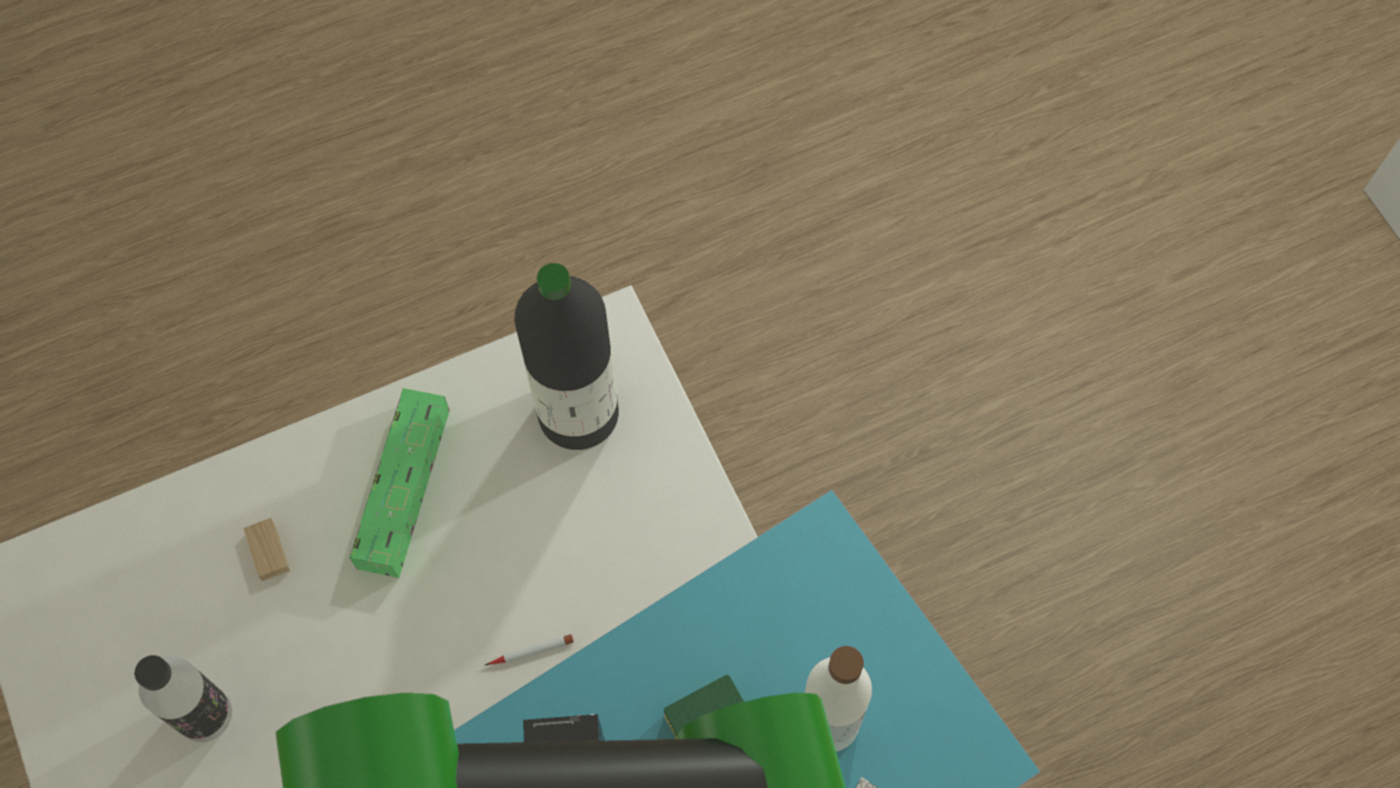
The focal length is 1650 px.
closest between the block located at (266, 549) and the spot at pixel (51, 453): block located at (266, 549)
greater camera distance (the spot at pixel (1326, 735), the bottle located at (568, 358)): spot at pixel (1326, 735)
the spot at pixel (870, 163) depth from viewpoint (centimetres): 268
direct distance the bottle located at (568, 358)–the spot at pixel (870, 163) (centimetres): 124
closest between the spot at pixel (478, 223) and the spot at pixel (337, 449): spot at pixel (337, 449)
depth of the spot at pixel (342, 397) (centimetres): 252
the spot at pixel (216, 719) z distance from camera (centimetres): 161
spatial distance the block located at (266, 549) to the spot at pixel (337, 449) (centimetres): 13
